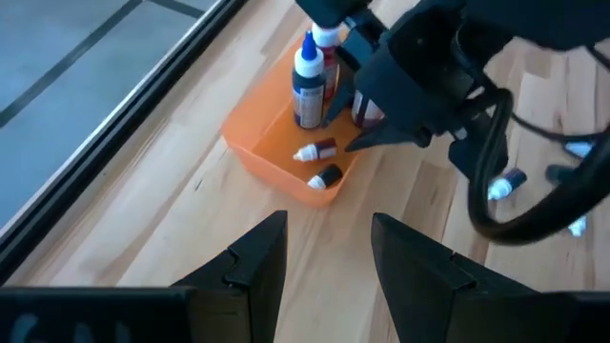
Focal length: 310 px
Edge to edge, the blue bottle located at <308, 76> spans 32 millimeters.
